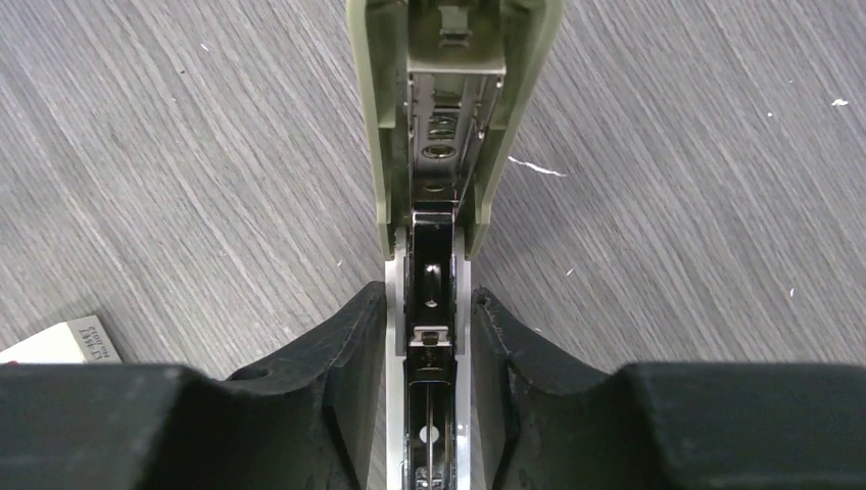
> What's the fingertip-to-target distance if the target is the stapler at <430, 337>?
About 2.3 centimetres
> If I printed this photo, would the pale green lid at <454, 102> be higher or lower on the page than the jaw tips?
Higher
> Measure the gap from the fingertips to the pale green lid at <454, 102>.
About 8.7 centimetres
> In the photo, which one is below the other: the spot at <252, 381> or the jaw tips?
The spot at <252, 381>
